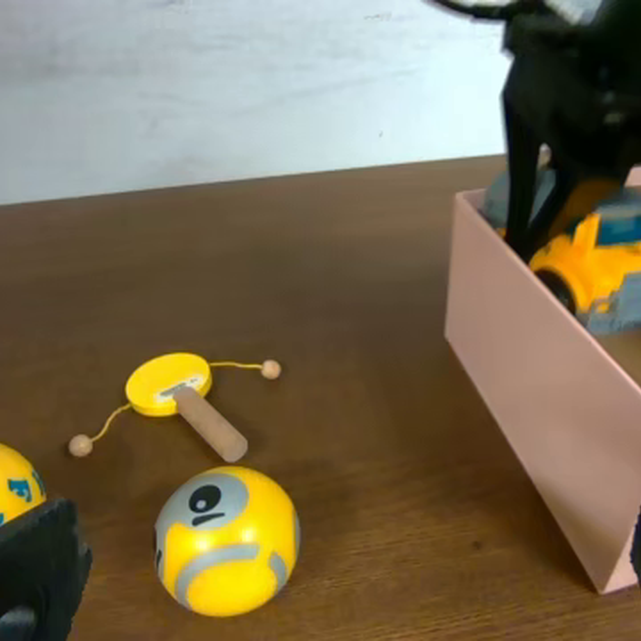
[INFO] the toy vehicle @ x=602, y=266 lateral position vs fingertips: Right by 10.5 cm.
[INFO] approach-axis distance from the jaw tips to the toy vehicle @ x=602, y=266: 17.0 cm.
